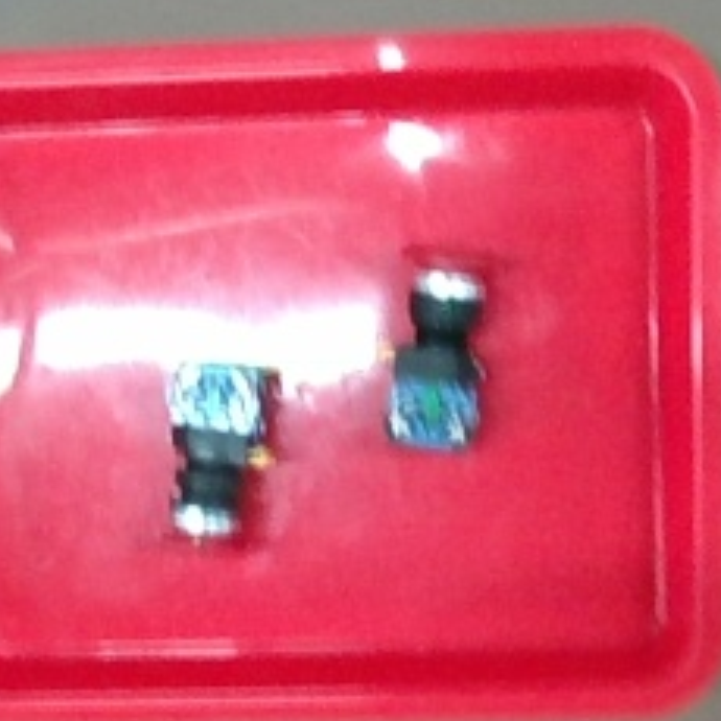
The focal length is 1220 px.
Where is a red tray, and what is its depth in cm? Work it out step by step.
Position in the image: (101, 217)
Opposite edges: (292, 40), (304, 717)
Size in pixels = √((304 − 292)² + (717 − 40)²) = 677 px
True size ≈ 26.1 cm
Distance = focal length × true size / size in pixels = 1220 × 26.1 / 677 = 47.0 cm
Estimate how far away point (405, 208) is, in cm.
48.9
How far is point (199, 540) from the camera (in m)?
0.506
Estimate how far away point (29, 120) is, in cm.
48.4
